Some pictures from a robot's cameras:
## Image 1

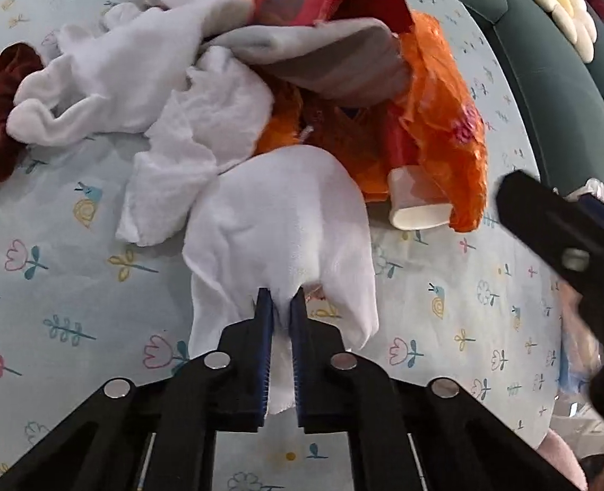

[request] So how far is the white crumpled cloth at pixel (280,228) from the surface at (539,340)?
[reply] 261 millimetres.
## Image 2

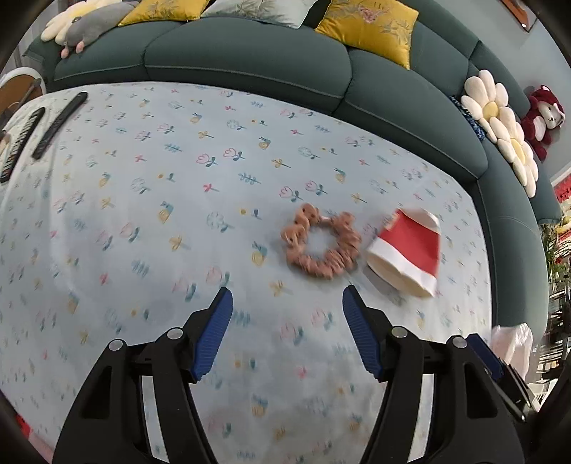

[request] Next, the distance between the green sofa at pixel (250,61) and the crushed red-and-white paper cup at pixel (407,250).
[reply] 644 millimetres.
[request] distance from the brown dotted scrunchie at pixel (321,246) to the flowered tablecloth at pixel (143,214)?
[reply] 177 millimetres.
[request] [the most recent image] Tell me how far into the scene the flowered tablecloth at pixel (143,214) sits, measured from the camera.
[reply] 178 millimetres.
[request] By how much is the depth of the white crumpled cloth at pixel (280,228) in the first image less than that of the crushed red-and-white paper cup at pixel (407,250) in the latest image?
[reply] 80 millimetres.
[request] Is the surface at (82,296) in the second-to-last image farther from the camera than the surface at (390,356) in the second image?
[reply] Yes.
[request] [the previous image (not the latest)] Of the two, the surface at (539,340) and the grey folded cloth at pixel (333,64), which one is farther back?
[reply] The surface at (539,340).
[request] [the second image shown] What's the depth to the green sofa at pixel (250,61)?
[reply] 498 millimetres.
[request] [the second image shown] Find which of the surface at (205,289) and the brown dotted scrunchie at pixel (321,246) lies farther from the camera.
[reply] The brown dotted scrunchie at pixel (321,246).
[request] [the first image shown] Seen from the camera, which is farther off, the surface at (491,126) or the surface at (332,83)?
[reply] The surface at (491,126).
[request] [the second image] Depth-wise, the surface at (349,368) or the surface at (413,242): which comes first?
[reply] The surface at (349,368).
